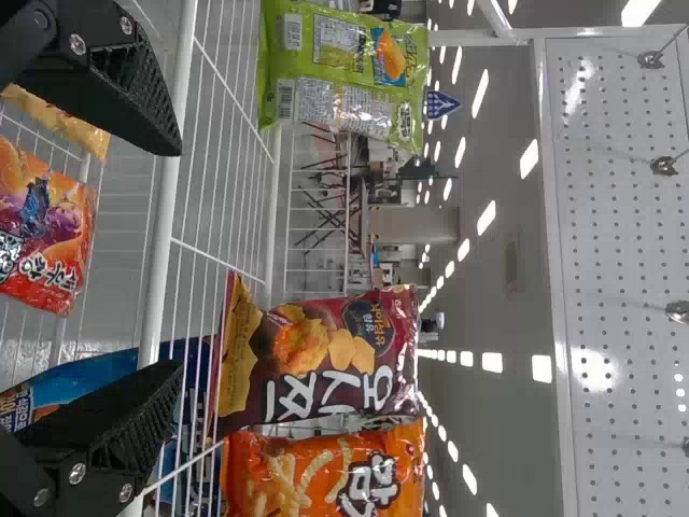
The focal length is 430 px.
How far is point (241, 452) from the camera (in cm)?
40.5
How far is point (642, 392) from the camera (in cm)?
46.8
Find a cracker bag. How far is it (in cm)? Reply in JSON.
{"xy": [367, 473], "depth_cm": 42.9}
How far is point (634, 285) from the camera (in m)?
0.491
